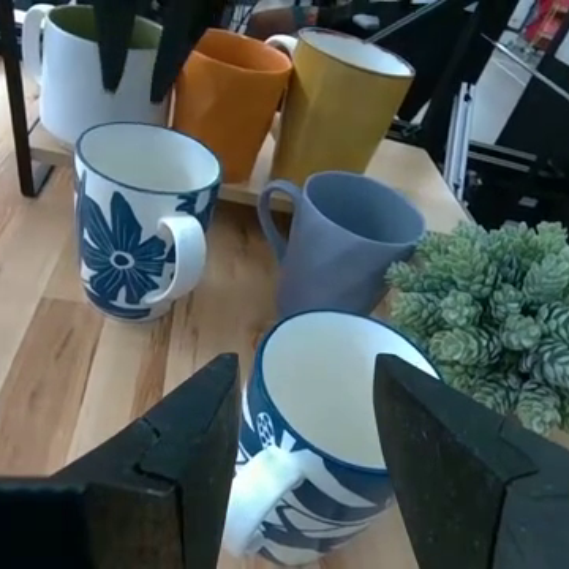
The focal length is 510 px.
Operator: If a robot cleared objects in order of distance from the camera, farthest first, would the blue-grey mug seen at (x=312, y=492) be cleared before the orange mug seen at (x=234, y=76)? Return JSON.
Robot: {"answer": "no"}
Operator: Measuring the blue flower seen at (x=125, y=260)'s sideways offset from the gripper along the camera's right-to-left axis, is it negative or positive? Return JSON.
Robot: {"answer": "positive"}
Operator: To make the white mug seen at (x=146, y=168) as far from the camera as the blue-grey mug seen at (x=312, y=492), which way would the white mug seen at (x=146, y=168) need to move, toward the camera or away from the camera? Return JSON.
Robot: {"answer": "toward the camera"}
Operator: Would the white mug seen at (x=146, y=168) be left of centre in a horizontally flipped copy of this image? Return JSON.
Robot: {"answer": "no"}
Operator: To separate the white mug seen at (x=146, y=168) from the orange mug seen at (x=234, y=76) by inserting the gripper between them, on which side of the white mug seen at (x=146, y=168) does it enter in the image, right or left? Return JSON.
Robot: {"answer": "right"}
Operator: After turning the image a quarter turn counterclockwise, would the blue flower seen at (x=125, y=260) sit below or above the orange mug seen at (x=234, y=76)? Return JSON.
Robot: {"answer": "below"}
